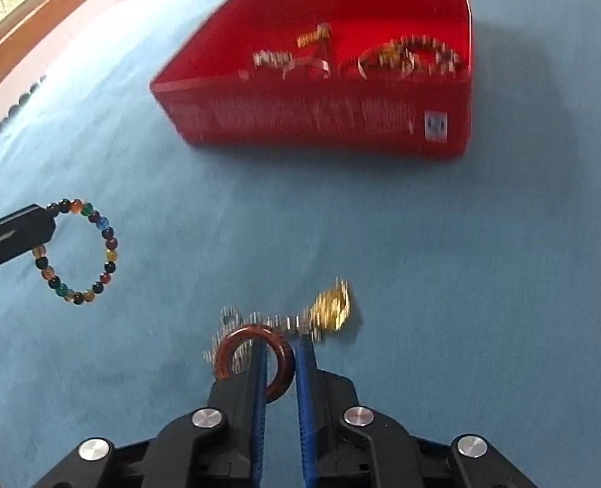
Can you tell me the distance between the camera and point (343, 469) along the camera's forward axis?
66mm

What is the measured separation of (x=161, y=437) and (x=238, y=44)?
0.41m

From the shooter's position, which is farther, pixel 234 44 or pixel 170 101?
pixel 234 44

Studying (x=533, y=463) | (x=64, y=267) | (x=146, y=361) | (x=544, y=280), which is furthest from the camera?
(x=64, y=267)

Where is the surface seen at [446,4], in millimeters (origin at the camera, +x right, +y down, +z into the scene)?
(162, -260, 316)

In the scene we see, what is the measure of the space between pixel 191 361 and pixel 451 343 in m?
0.15

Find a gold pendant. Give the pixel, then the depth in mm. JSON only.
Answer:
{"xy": [332, 309], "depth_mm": 206}

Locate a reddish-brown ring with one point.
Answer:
(254, 360)

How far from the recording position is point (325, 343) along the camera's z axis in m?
0.20

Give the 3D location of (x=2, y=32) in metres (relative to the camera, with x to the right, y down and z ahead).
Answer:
(-1.242, -0.920, 0.975)

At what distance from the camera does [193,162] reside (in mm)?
306

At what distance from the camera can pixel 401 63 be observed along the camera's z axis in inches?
11.40

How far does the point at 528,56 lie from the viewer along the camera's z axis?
272 millimetres

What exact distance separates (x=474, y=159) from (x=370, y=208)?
0.09m

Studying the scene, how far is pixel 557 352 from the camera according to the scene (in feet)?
0.53

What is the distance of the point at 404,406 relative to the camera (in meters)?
0.17

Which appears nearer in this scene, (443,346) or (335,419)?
(335,419)

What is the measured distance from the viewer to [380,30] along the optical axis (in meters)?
0.34

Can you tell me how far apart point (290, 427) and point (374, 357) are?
0.196 ft
